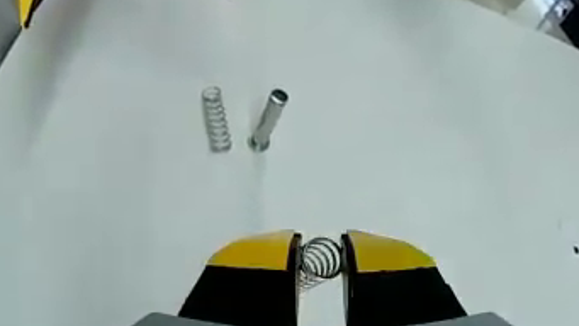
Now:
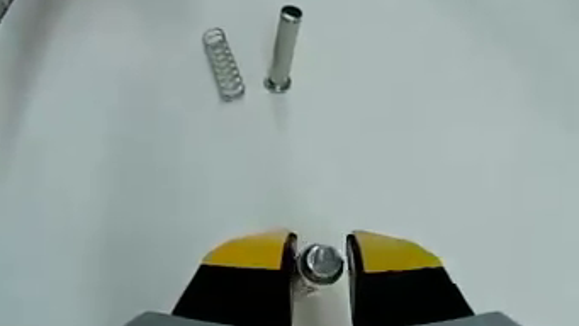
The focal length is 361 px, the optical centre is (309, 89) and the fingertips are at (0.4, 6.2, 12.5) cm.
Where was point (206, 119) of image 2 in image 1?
[196, 165]
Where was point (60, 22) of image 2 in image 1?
[77, 43]
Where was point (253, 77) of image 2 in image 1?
[240, 134]
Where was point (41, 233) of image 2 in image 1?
[46, 241]
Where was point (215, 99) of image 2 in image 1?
[206, 148]
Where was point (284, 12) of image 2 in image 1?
[273, 95]
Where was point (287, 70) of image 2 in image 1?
[269, 133]
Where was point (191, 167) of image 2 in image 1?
[179, 204]
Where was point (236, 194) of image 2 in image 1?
[214, 231]
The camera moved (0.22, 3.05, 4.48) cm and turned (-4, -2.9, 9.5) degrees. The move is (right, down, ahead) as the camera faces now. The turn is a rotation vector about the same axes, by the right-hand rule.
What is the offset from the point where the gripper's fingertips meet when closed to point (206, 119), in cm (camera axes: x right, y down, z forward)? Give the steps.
Match in image 1: (196, 165)
Lens distortion: too large to triangulate
Depth by eye ~ 20.3 cm
Right of the camera ~ -6.0 cm
Down from the camera ~ 1.7 cm
Offset = (right, down, depth) - fingertips = (-6.0, 1.7, 20.3) - (0.4, 6.2, 12.5) = (-6.4, -4.5, 7.8) cm
Between the fingers? no
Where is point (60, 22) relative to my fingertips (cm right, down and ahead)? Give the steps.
Match in image 1: (77, 43)
Lens distortion: too large to triangulate
Depth by eye ~ 23.1 cm
Right of the camera ~ -19.6 cm
Down from the camera ~ -5.2 cm
Offset = (right, down, depth) - fingertips = (-19.6, -5.2, 23.1) - (0.4, 6.2, 12.5) = (-20.0, -11.4, 10.6) cm
Between the fingers? no
